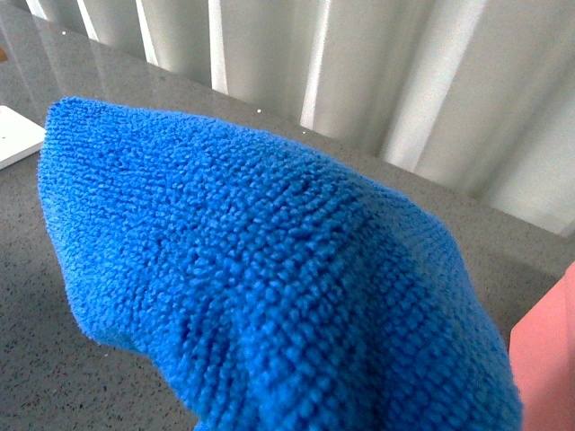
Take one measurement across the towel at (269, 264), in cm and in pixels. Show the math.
Actual size ≈ 10.4 cm
Edge pixels: (59, 264), (464, 264)
Apparent size = 464 − 59 = 405 px
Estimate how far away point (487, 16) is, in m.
0.335
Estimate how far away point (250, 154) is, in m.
0.079
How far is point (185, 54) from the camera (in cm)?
60.5
